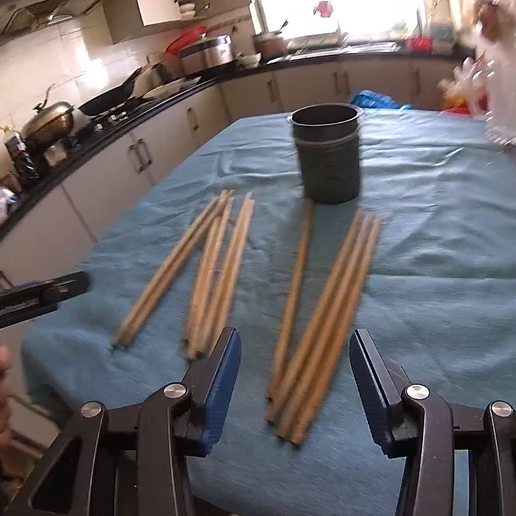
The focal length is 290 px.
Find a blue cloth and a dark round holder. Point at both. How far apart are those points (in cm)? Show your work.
Blue cloth: pixel (442, 263), depth: about 24.3 cm
Dark round holder: pixel (329, 153), depth: about 29.3 cm
Difference in the image plane: about 15.1 cm
Depth difference = 29.3 - 24.3 = 5.0 cm
Straight-line distance = sqrt(difference in the image plane^2 + depth difference^2) = sqrt(15.1^2 + 5.0^2) = 15.9 cm
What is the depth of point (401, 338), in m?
0.199
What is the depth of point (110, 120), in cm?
101.0
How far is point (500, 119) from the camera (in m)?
0.390
